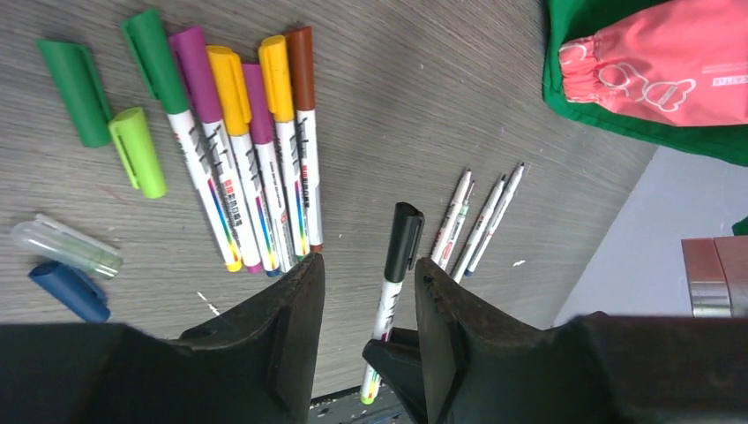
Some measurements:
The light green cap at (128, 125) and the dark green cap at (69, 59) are 3.0 cm apart.
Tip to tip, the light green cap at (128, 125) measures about 4.1 cm.
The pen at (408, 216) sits 17.1 cm from the camera.
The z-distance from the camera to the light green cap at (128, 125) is 16.1 cm.
